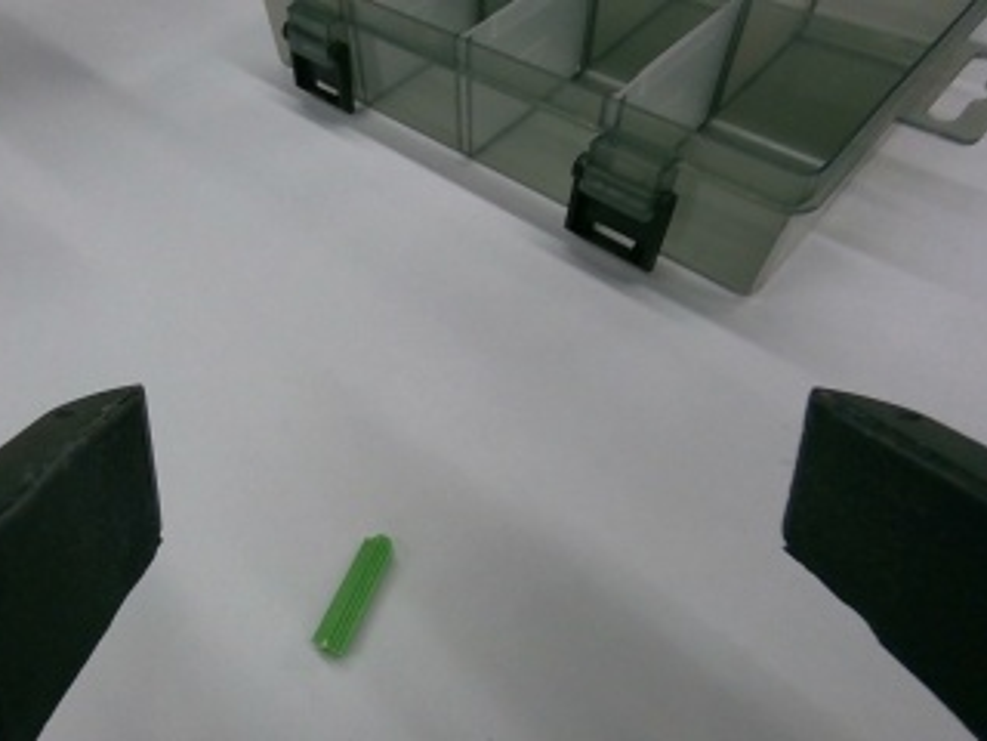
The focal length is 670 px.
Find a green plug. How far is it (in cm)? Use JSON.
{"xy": [353, 597], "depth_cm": 13.5}
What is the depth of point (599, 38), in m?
0.224
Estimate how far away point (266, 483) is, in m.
0.156
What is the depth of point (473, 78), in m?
0.187
